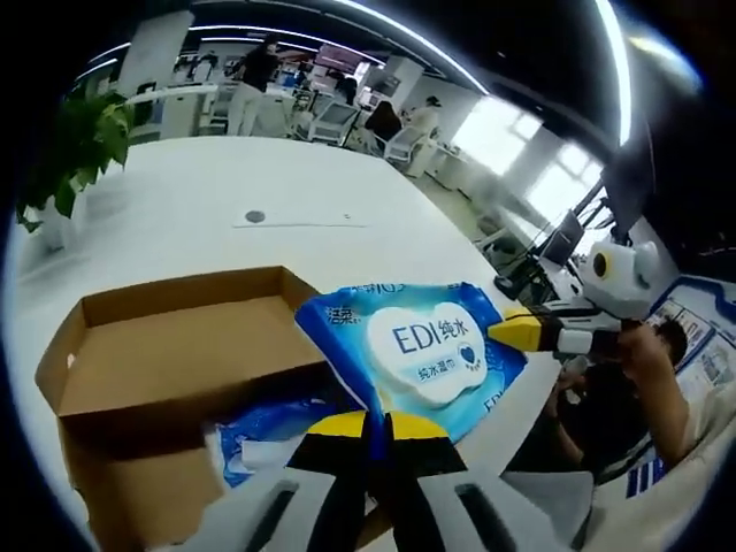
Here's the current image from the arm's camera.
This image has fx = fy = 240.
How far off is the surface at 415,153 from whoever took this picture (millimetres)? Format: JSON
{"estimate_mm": 3071}
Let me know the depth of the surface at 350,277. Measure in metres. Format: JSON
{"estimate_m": 0.411}
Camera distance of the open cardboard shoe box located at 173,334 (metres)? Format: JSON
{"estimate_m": 0.178}
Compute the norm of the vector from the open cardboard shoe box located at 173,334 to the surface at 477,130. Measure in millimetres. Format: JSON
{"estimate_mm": 5289}
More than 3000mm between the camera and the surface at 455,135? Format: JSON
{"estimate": true}
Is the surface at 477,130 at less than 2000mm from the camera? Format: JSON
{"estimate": false}
